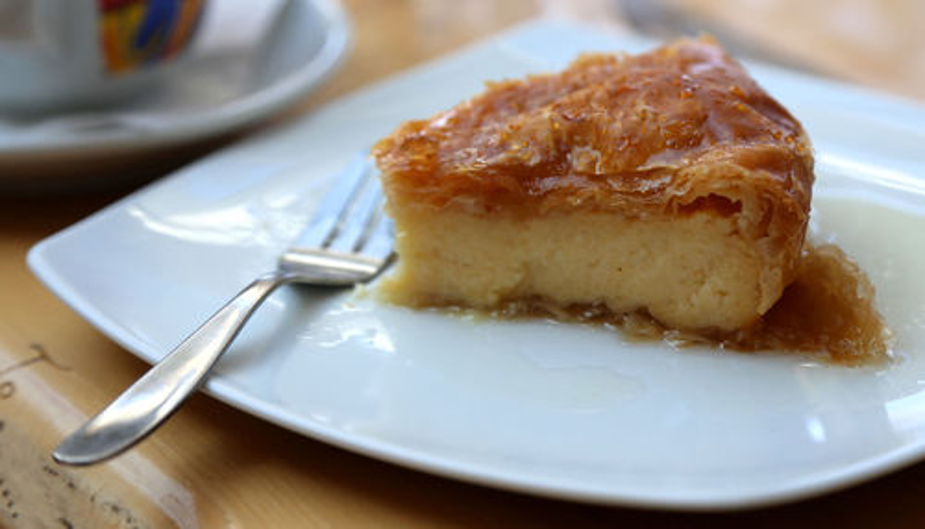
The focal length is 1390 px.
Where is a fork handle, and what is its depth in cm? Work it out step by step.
Location: (165, 381)
Endpoints: (65, 463), (287, 274)
Span in pixels = √((287 − 65)² + (463 − 274)²) = 292 px
Real span ≈ 6.1 cm
Depth = focal length × real span ÷ span in pixels = 1390 × 6.1 ÷ 292 = 29.0 cm
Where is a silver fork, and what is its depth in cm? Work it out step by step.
Location: (308, 261)
Endpoints: (60, 461), (382, 202)
Span in pixels = √((382 − 60)² + (461 − 202)²) = 413 px
Real span ≈ 9.9 cm
Depth = focal length × real span ÷ span in pixels = 1390 × 9.9 ÷ 413 = 33.3 cm
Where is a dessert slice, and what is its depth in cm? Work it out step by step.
Location: (604, 191)
Endpoints: (389, 202), (811, 180)
Span in pixels = √((811 − 389)² + (202 − 180)²) = 423 px
Real span ≈ 10.1 cm
Depth = focal length × real span ÷ span in pixels = 1390 × 10.1 ÷ 423 = 33.2 cm
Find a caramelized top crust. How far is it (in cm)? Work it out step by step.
Location: (615, 143)
Endpoints: (374, 150), (807, 139)
Span in pixels = √((807 − 374)² + (150 − 139)²) = 433 px
Real span ≈ 10.3 cm
Depth = focal length × real span ÷ span in pixels = 1390 × 10.3 ÷ 433 = 33.1 cm
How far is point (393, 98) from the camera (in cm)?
43.4
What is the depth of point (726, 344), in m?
0.317
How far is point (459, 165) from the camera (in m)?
0.333
